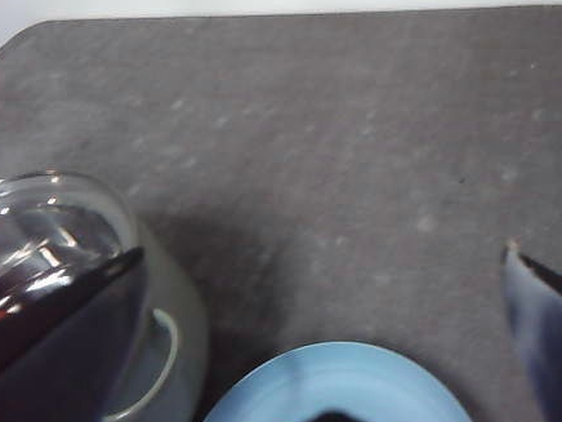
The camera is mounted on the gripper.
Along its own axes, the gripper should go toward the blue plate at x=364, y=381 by 2.8cm right and 22.4cm down.
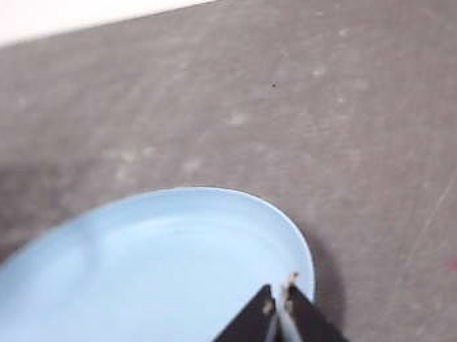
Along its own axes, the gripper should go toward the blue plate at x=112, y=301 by 9.2cm left and 10.8cm down.
